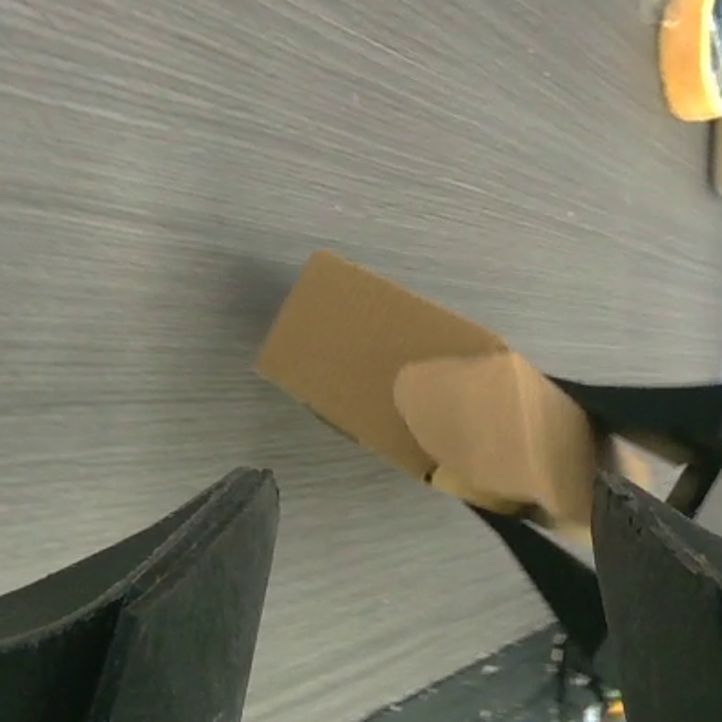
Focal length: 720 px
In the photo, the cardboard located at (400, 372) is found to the left of the gripper.
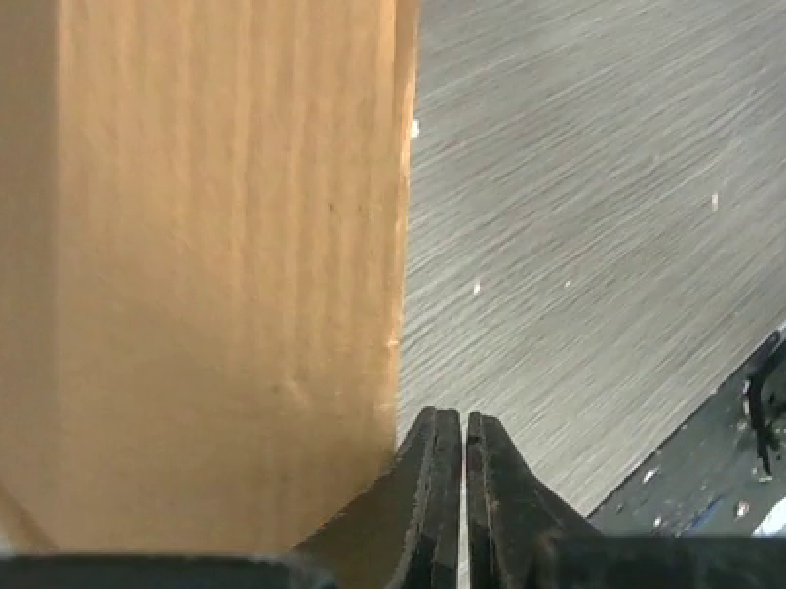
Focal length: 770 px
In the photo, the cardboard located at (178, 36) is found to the left of the gripper.
